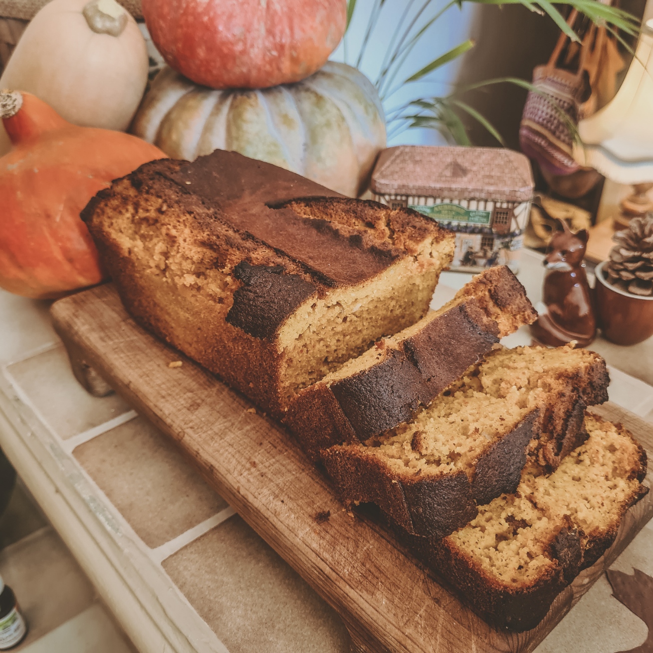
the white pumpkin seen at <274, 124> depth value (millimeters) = 567
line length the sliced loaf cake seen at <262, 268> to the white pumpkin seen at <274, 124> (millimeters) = 196
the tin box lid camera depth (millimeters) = 569
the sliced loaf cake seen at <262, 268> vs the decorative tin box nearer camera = sliced loaf cake
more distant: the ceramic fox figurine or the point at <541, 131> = point at <541, 131>
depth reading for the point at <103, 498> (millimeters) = 438
